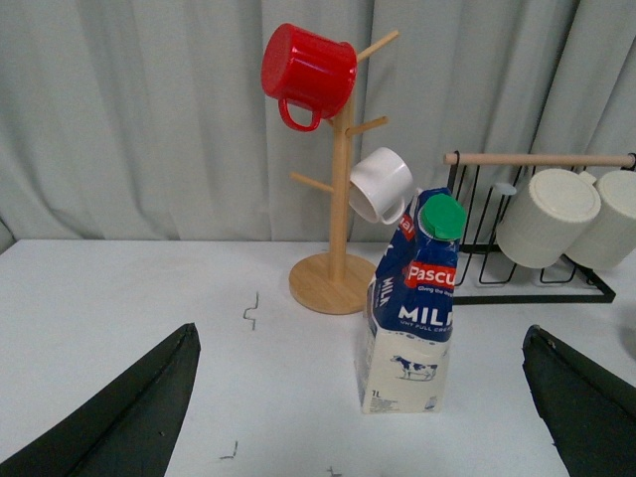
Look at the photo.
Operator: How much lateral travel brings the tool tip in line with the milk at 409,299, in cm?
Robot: Right by 5.8 cm.
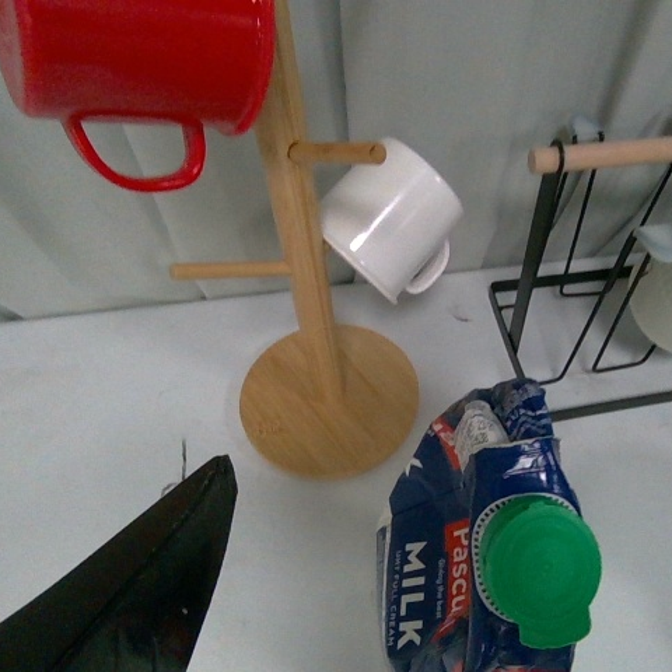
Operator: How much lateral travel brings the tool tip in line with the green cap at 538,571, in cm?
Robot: Right by 2.4 cm.
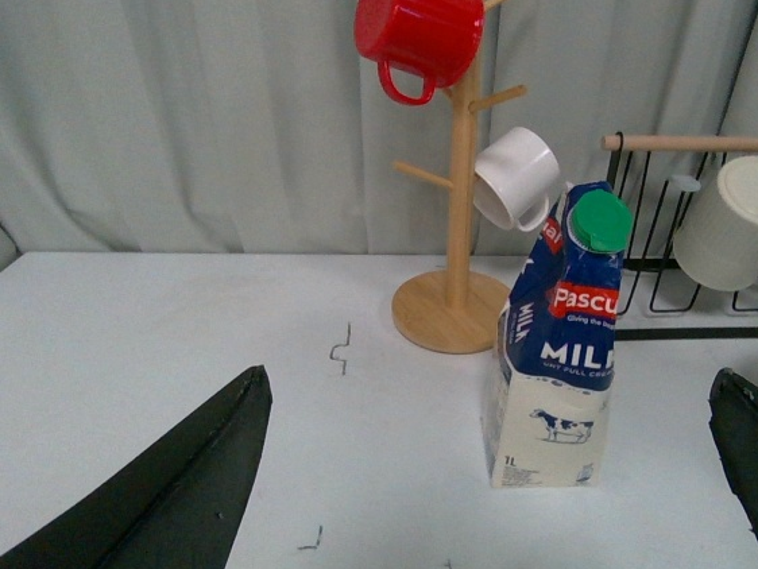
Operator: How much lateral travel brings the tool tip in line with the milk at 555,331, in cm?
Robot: Right by 5.8 cm.
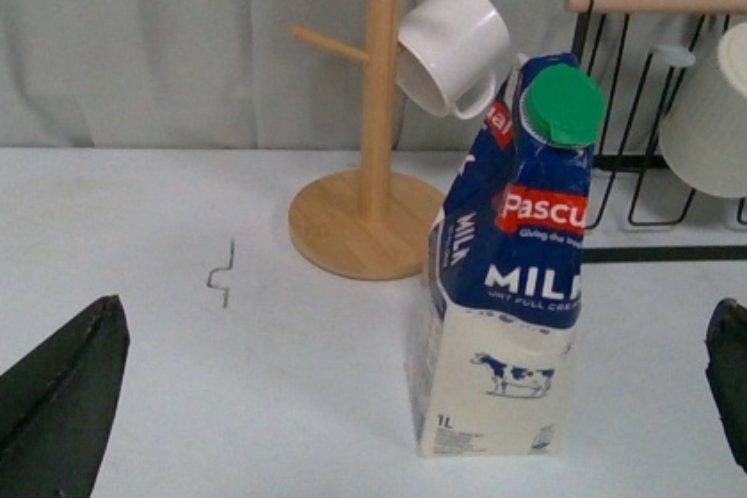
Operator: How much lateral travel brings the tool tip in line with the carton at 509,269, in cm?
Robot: Right by 6.1 cm.
